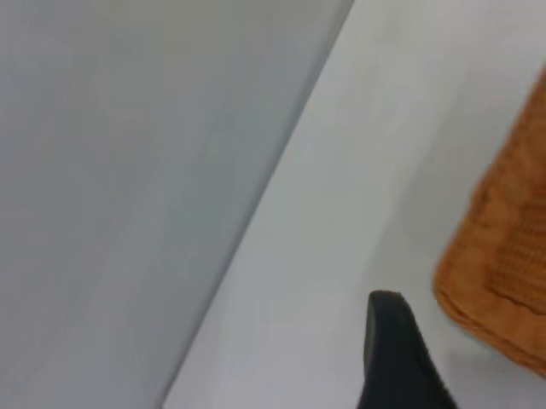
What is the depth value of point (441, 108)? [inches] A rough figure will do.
25
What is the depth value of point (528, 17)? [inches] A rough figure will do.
24
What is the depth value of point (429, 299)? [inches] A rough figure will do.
23
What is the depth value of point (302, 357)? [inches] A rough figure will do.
25
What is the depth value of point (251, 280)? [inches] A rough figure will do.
28
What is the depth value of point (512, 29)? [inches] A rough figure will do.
24
